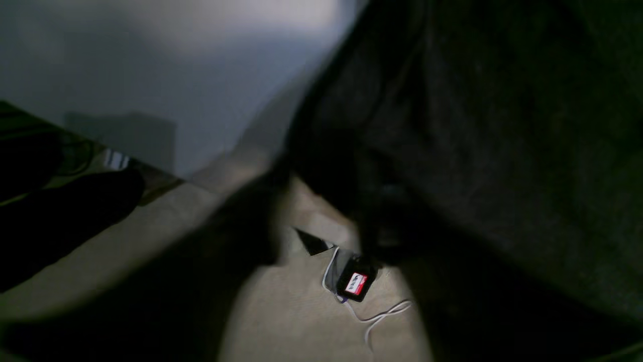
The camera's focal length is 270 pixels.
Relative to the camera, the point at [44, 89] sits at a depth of 0.144 meters.
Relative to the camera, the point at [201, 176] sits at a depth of 0.158 meters.
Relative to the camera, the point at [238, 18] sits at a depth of 0.140 meters.
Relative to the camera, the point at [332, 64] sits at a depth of 0.142 meters.
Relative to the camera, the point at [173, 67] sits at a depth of 0.144 meters.
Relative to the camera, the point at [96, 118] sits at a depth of 0.149 meters.
